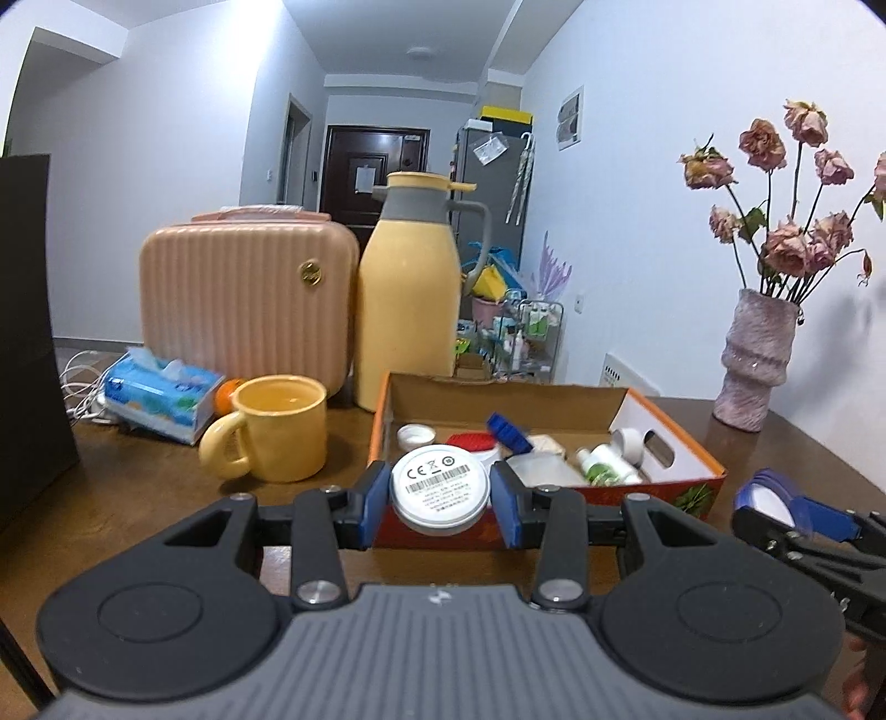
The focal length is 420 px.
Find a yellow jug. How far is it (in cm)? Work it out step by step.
Location: (410, 293)
Endpoints: (402, 373), (440, 175)
Size in the image = √((440 − 402)² + (373 − 175)²) = 202 px
Real size ≈ 25.8 cm
Distance from the camera = focal length × real size ÷ size in the image = 420 × 25.8 ÷ 202 = 53.6 cm
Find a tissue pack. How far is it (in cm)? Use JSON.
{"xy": [161, 396], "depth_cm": 37.9}
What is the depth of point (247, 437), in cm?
35.6
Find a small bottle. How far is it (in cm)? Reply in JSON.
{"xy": [606, 468], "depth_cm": 40.2}
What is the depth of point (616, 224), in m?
1.56
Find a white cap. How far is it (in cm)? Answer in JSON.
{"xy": [416, 435], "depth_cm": 46.4}
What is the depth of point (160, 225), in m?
2.26
